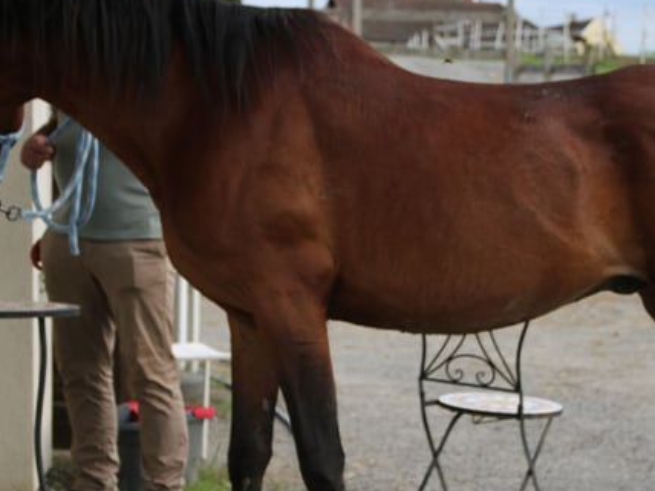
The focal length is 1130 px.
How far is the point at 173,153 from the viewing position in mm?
3472

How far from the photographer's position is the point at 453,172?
3.33 metres

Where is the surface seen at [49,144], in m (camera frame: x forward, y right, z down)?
(4.30, -1.03, -0.37)

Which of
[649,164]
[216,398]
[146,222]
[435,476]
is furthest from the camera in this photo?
[216,398]

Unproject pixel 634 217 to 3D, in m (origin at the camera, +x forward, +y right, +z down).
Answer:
(3.34, 0.91, -0.08)

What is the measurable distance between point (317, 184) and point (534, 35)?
72.6ft

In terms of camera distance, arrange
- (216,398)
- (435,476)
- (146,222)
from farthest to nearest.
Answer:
(216,398), (435,476), (146,222)

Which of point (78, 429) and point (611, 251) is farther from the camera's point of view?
point (78, 429)

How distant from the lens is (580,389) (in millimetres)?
8598

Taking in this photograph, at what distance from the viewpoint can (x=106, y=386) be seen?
4.61m

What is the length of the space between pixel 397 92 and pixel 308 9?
389mm

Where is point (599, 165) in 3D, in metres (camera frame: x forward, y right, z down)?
(3.34, 0.80, -0.24)

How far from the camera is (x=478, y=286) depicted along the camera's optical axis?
11.1ft

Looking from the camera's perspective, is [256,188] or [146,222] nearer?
[256,188]

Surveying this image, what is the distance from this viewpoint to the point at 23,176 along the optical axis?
4924 mm

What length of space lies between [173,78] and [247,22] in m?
0.28

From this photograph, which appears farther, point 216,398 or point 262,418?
point 216,398

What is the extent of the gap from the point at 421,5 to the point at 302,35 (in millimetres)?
32267

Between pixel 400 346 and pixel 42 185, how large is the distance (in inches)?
233

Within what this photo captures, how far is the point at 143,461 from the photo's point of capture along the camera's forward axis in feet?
14.5

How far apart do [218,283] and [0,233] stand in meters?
1.75

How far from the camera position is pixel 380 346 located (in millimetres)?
10621

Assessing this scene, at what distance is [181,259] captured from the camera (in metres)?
3.48
